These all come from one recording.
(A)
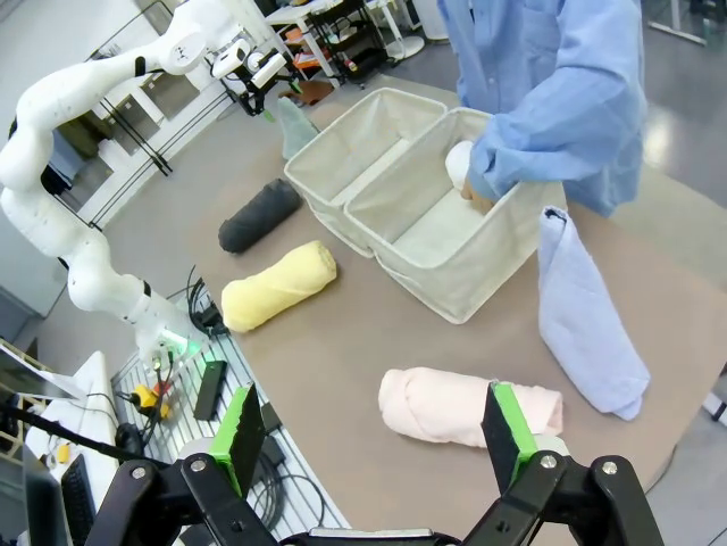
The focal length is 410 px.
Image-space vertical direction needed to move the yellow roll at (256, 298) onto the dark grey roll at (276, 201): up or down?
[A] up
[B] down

A

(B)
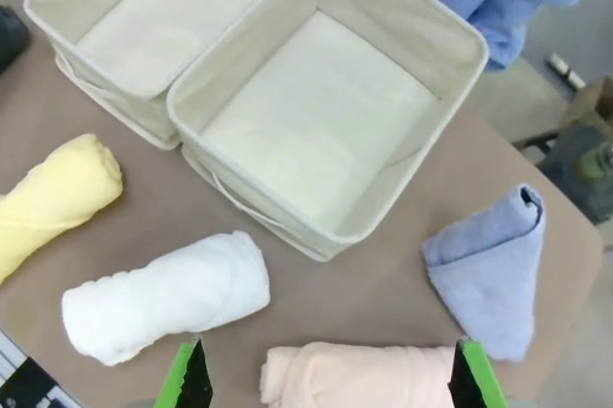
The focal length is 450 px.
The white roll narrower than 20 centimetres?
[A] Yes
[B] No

A

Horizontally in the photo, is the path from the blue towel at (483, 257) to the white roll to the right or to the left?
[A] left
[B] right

A

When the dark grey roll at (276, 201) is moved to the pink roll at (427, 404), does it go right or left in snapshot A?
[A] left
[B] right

B

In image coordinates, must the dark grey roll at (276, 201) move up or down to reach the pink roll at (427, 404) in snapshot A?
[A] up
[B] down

B

